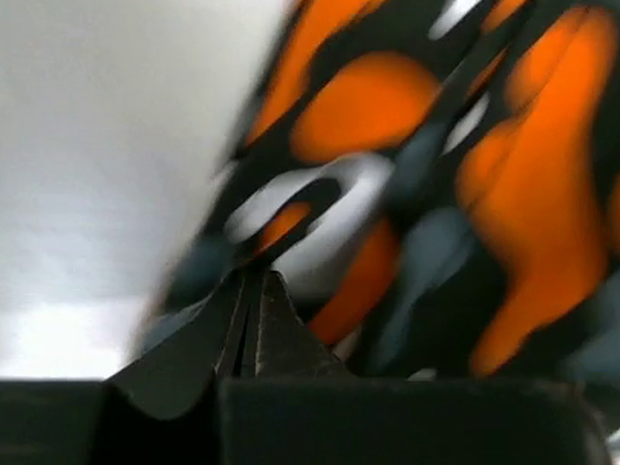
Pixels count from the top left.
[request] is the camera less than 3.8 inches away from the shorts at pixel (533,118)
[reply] No
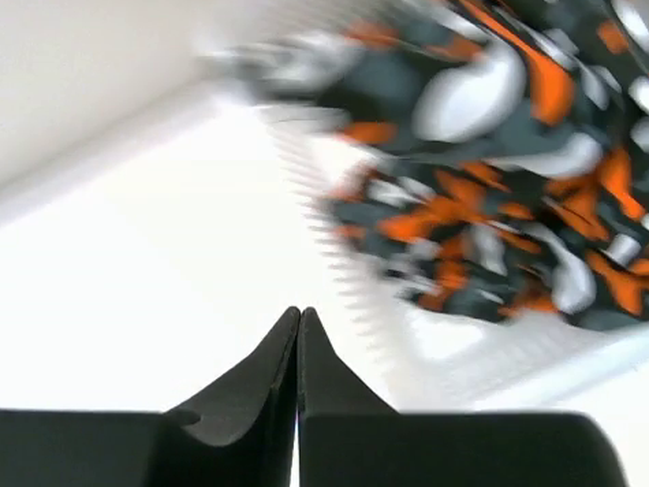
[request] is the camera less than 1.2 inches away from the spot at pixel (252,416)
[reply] No
